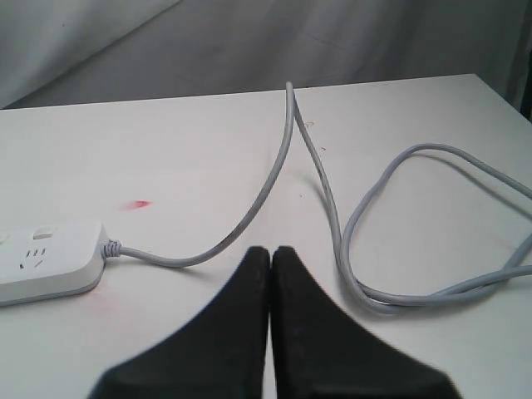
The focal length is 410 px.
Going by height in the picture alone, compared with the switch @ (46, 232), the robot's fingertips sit lower.
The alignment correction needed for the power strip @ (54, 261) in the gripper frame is 6.8 inches left and 4.1 inches down.
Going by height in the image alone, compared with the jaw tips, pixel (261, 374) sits lower.
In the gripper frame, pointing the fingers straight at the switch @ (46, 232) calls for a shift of 7.6 inches left and 3.8 inches down.
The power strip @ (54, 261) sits 11.1 inches from the gripper's fingertips.
